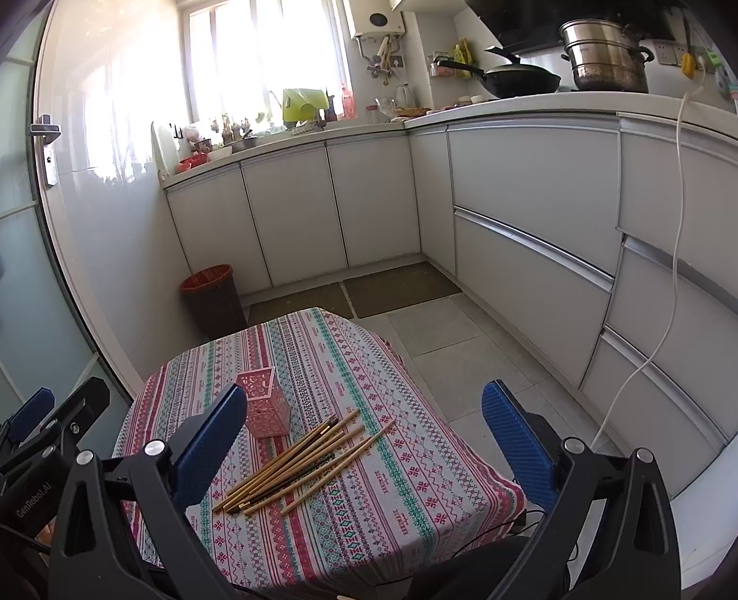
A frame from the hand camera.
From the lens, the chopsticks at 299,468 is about 39.1 centimeters away.
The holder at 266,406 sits 41.9 centimeters from the camera.
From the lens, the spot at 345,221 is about 140.2 centimeters away.
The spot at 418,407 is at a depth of 47.6 centimeters.
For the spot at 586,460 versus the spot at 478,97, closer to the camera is the spot at 586,460.
